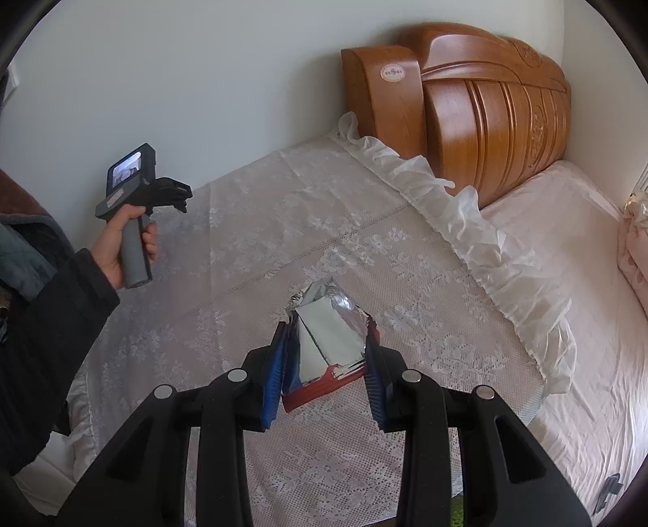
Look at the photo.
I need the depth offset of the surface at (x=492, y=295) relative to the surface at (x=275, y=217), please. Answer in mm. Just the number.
-120
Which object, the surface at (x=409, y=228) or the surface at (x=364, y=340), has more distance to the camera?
surface at (x=409, y=228)
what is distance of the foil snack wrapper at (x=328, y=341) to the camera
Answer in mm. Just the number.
109
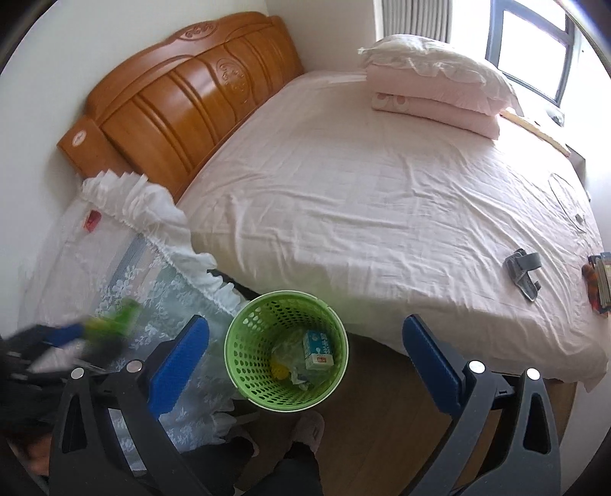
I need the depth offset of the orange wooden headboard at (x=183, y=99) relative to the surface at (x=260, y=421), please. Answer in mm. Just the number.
-134
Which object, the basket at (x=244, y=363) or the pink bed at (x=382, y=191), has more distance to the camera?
pink bed
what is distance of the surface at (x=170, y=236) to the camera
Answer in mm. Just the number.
352
